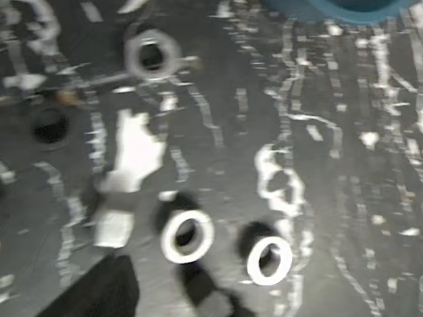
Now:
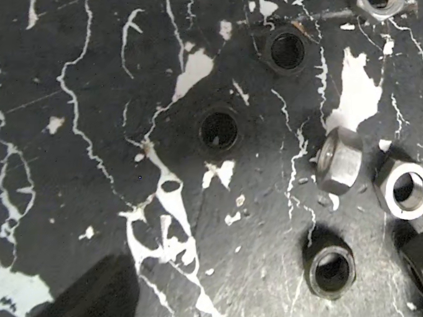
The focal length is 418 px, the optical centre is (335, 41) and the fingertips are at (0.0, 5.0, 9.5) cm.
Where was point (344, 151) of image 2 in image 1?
[110, 217]
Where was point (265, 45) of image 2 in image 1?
[27, 120]
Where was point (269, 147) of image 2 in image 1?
[38, 220]
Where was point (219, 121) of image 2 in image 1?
out of view
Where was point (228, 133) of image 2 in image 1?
out of view
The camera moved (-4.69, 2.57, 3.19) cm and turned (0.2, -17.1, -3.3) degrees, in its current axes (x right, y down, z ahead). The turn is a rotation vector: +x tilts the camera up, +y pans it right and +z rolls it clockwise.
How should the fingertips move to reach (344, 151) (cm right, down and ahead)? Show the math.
Match in image 1: (110, 217)
Lens distortion: small
With the camera's turn undone = (110, 217) rotated by (-0.2, 17.1, 3.3) degrees = (244, 192)
Parallax in x = 244 - 344 = -100 px
Pixels from centre = 244 - 335 = -91 px
Depth = (focal length * move right - pixels from centre * move ahead) / parallax = (418 * (-4.69) - (-91) * 3.19) / (-100) = (-1960.42 - (-290.29)) / (-100) = -1670.13 / (-100) = 16.7 cm
Right of the camera ~ 0.4 cm
Down from the camera ~ 4.1 cm
From the fingertips = (right, down, depth) - fingertips = (0.4, 4.1, 16.7) - (0.0, 5.0, 9.5) = (0.4, -0.9, 7.2) cm
Between the fingers? no
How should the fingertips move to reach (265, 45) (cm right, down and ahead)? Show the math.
Match in image 1: (27, 120)
Lens distortion: small
With the camera's turn undone = (27, 120) rotated by (-0.2, 17.1, 3.3) degrees = (185, 98)
Parallax in x = 185 - 265 = -80 px
Pixels from centre = 185 - 335 = -150 px
Depth = (focal length * move right - pixels from centre * move ahead) / parallax = (418 * (-4.69) - (-150) * 3.19) / (-80) = (-1960.42 - (-478.5)) / (-80) = -1481.92 / (-80) = 18.5 cm
Right of the camera = (x - centre x) * depth / focal length = (265 - 335) * 18.5 / 418 = -3.1 cm
Down from the camera = (y - centre y) * depth / focal length = (45 - 41) * 18.5 / 418 = 0.2 cm
From the fingertips = (right, down, depth) - fingertips = (-3.1, 0.2, 18.5) - (0.0, 5.0, 9.5) = (-3.1, -4.8, 9.0) cm
Between the fingers? no
